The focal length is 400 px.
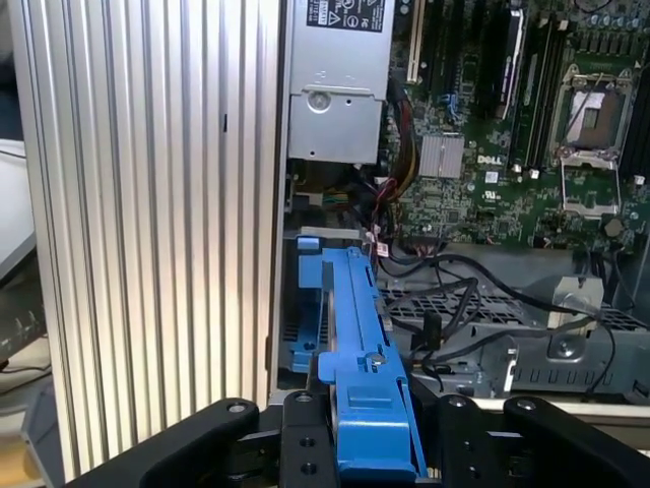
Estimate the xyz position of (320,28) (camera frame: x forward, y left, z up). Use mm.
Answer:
(269, 3, 149)

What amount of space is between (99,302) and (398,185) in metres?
0.402

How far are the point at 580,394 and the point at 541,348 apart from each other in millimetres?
69

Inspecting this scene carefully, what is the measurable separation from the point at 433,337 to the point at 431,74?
11.01 inches

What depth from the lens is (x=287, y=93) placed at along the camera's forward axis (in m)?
0.277

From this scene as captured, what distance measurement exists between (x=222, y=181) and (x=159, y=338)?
0.222 meters

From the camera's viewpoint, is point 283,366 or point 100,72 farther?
point 100,72

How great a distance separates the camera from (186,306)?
508mm

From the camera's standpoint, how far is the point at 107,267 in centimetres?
50.5

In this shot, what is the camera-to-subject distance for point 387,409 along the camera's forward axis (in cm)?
10.1

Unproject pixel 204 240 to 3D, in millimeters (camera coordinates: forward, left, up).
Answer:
(491, 146, 11)

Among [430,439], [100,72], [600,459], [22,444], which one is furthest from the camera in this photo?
[22,444]

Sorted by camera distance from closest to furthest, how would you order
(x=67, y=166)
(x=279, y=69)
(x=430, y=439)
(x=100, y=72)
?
(x=430, y=439)
(x=279, y=69)
(x=100, y=72)
(x=67, y=166)

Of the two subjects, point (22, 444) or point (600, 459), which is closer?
point (600, 459)

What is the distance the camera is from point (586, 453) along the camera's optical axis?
89mm

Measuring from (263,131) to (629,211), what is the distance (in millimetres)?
430

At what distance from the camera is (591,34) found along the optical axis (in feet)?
1.335

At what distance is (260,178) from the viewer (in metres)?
0.476

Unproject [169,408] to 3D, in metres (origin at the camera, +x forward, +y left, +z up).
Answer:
(0.540, 0.210, -0.214)

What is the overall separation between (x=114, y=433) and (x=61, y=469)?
0.150 metres

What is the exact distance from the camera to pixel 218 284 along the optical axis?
19.71 inches

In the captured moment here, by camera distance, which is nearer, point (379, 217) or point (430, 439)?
point (430, 439)

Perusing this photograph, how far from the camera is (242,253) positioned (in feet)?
1.625
